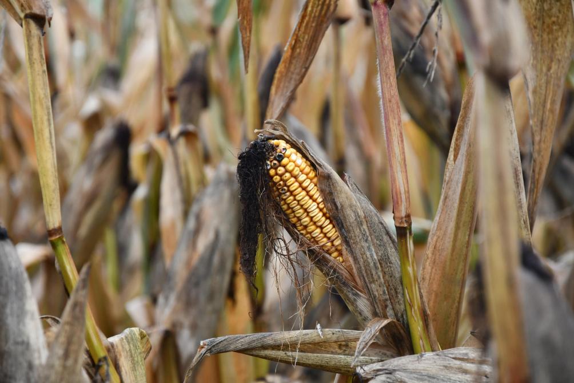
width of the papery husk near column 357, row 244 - 2.9 inches
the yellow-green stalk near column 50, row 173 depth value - 28.5 inches
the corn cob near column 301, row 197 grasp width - 1.5 inches
